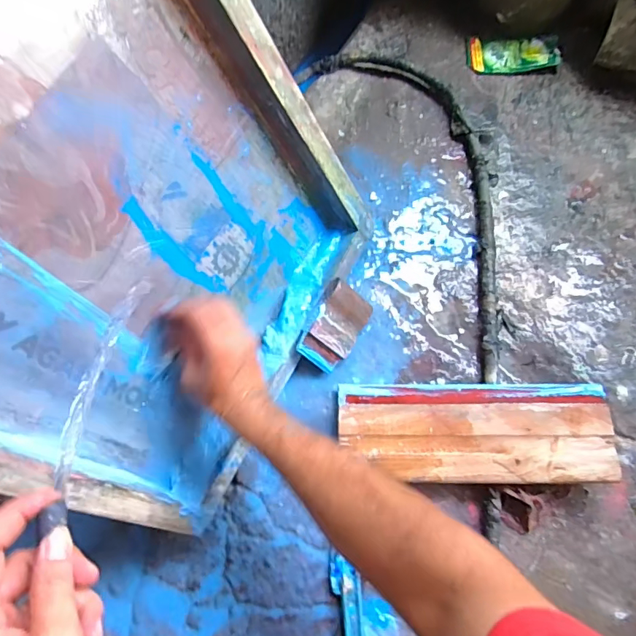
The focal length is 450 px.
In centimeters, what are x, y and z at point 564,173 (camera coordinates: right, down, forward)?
(38.9, -22.8, 71.5)

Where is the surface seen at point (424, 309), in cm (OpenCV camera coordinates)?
(15.0, -1.2, 63.8)

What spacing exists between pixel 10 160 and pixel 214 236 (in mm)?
198

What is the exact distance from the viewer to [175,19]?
402 millimetres

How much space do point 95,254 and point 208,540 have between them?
0.366 meters

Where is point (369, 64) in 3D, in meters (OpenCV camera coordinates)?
(0.091, -0.449, 0.803)

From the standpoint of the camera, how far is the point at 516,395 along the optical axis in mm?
568

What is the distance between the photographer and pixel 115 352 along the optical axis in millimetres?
441

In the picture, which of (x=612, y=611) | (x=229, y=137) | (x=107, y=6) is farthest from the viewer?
(x=612, y=611)

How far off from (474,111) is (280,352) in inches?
20.59

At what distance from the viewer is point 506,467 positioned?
53.3cm

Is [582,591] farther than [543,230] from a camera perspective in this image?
No

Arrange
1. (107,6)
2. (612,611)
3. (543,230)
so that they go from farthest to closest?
(543,230)
(612,611)
(107,6)

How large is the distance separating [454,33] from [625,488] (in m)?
0.782

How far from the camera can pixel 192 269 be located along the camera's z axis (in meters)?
0.487

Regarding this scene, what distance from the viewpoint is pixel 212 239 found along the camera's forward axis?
0.496 m

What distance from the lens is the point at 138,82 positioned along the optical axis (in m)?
0.395

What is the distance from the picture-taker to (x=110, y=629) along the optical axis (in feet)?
1.741

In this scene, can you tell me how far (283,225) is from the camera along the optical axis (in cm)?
56.7

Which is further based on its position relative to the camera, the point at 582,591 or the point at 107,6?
the point at 582,591

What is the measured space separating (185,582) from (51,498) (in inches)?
12.71

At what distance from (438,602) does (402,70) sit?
0.782 metres
